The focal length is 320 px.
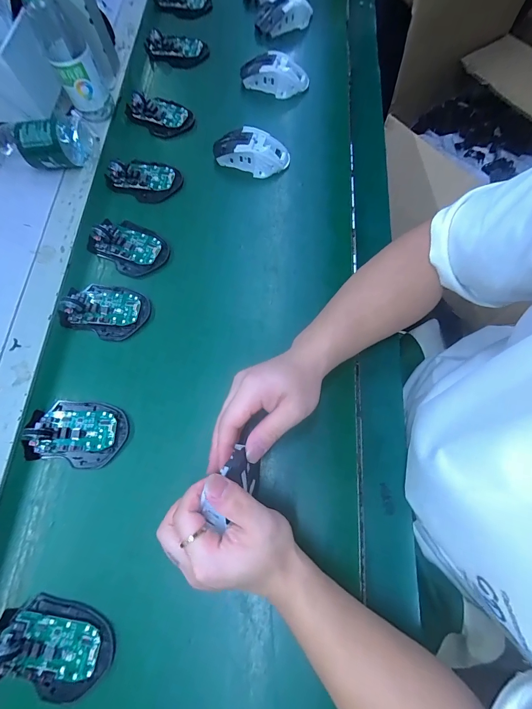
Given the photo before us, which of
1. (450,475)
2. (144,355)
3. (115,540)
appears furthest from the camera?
(144,355)

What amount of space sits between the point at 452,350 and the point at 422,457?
0.222 m

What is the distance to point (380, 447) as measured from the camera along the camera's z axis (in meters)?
0.367

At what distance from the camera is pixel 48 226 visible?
1.561ft

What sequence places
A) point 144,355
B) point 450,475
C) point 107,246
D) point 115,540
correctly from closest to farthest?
point 450,475
point 115,540
point 144,355
point 107,246

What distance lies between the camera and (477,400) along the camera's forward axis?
0.259m

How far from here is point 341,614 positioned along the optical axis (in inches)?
10.38

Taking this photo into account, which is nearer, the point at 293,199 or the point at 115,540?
the point at 115,540

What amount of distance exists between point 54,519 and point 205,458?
6.87 inches

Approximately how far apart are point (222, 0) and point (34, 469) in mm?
883

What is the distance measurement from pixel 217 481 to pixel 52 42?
2.066 ft

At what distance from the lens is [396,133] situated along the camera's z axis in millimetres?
600

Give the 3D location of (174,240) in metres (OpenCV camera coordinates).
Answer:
(-0.130, -0.164, 0.457)

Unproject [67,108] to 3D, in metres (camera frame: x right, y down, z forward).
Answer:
(-0.332, -0.412, 0.534)

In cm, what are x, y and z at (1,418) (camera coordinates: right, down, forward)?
(-32.1, 7.8, 38.8)

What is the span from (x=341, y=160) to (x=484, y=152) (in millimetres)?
411

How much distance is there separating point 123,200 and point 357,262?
362 millimetres

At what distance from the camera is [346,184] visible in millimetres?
487

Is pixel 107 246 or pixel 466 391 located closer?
pixel 466 391

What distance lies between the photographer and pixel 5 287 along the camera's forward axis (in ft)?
1.461

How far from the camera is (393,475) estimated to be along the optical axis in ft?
1.160

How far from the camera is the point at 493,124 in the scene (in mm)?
694

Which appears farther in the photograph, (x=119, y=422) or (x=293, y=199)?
(x=293, y=199)
